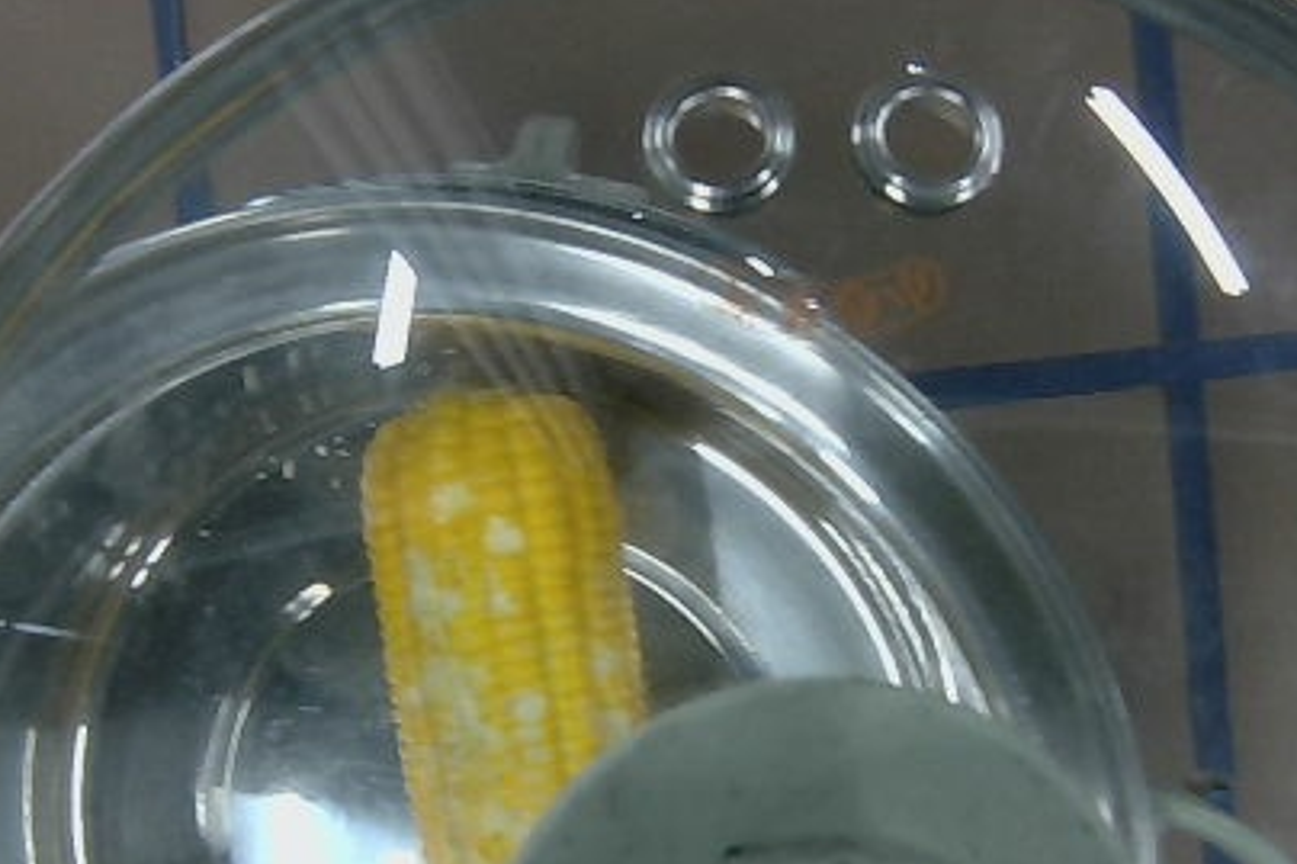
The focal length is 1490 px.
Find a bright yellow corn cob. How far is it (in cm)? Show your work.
Location: (492, 512)
Endpoints: (395, 711), (640, 674)
Apparent span = sqrt((640 - 395)^2 + (711 - 674)^2) = 248 px
Real span: about 4.8 cm
Distance = focal length * real span / apparent span = 1490 * 4.8 / 248 = 28.8 cm
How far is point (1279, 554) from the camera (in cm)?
37.2
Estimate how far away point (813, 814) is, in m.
0.149
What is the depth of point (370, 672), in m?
0.284
